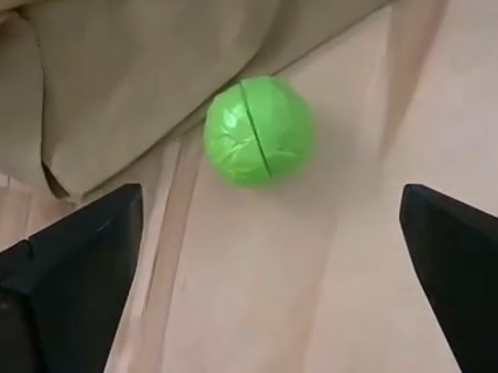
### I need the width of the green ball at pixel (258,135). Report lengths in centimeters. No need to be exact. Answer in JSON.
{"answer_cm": 5}

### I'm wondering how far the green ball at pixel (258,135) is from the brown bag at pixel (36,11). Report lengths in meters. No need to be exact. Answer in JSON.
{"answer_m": 0.13}

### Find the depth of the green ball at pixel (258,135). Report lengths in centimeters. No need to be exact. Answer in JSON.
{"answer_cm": 20}

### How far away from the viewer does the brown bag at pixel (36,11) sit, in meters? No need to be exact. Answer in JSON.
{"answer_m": 0.22}

